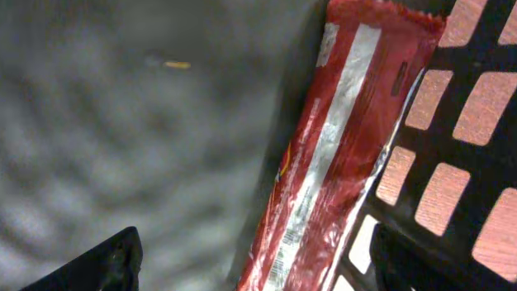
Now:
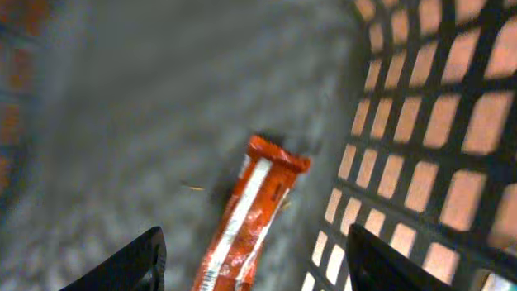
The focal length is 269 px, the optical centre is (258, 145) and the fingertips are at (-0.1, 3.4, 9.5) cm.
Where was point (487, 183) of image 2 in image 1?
out of view
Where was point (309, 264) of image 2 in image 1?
[370, 202]
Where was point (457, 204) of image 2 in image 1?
out of view
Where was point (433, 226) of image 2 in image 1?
out of view
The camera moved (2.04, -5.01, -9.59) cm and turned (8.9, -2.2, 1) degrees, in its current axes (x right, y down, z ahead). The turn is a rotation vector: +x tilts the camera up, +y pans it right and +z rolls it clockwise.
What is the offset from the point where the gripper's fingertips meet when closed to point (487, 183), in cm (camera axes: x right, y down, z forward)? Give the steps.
Match in image 1: out of view, so can't triangulate
Estimated depth ≈ 11.7 cm
Right of the camera = (x - centre x) × depth / focal length = (487 - 258) × 11.7 / 269 = 10.0 cm
Down from the camera = (y - centre y) × depth / focal length = (183 - 145) × 11.7 / 269 = 1.7 cm
Offset = (right, down, depth) - fingertips = (10.0, 1.7, 11.7) - (-0.1, 3.4, 9.5) = (10.1, -1.7, 2.2) cm
Between the fingers? no
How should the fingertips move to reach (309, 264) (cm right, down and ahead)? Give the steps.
Match in image 1: (370, 202)
Lens distortion: small
Without the rotation = (370, 202) rotated by (-8.9, 2.2, -1) degrees = (389, 247)
Disparity in x = 389 - 309 = 80 px
Pixels from centre = 389 - 258 = 131 px
Depth = (focal length × move right - pixels from centre × move ahead) / disparity = (269 × 2.04 - 131 × (-9.59)) / 80 = (548.76 - (-1256.29)) / 80 = 1805.05 / 80 = 22.6 cm
Right of the camera = (x - centre x) × depth / focal length = (309 - 258) × 22.6 / 269 = 4.3 cm
Down from the camera = (y - centre y) × depth / focal length = (264 - 145) × 22.6 / 269 = 10.0 cm
Offset = (right, down, depth) - fingertips = (4.3, 10.0, 22.6) - (-0.1, 3.4, 9.5) = (4.4, 6.6, 13.1) cm
Between the fingers? no
